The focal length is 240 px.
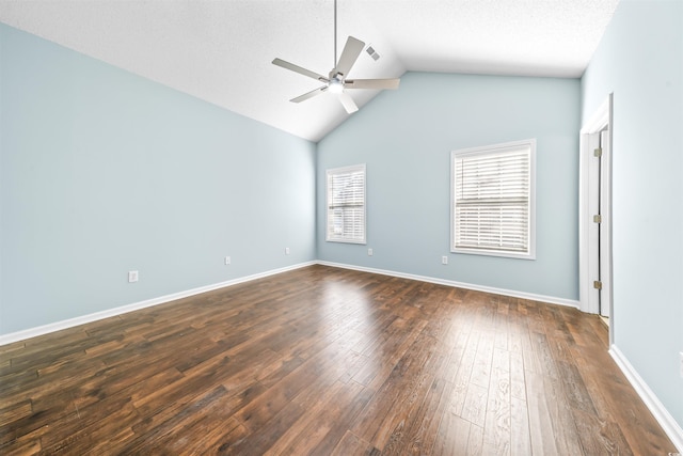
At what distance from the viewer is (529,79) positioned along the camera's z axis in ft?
10.4

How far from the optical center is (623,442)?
46.4 inches

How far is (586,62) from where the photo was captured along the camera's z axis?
2613 mm

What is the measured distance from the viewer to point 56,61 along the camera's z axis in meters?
2.38

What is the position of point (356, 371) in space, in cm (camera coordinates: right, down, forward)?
(11, 103, 175)

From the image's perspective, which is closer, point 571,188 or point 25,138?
point 25,138

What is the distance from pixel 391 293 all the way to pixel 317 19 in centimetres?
355

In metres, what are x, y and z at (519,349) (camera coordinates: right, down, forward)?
(1.49, 1.02, 2.03)

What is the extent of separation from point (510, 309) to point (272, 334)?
9.00ft

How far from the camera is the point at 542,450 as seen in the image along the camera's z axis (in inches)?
45.2

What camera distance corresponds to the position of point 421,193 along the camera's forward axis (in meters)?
4.10

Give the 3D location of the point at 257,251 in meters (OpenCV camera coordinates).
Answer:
(-1.51, 0.42, 4.38)

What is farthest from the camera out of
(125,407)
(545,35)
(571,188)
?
(571,188)

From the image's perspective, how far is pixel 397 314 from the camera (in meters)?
2.74

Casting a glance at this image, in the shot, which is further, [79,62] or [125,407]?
[79,62]

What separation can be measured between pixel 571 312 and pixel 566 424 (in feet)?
6.83

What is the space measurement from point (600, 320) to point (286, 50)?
476 cm

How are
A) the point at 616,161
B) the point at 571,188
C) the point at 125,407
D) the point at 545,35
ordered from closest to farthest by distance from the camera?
the point at 125,407
the point at 616,161
the point at 545,35
the point at 571,188

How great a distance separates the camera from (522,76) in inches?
127

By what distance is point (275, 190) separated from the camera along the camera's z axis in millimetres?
4656

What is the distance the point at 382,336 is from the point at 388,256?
2.35 meters

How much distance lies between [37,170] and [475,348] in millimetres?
4312
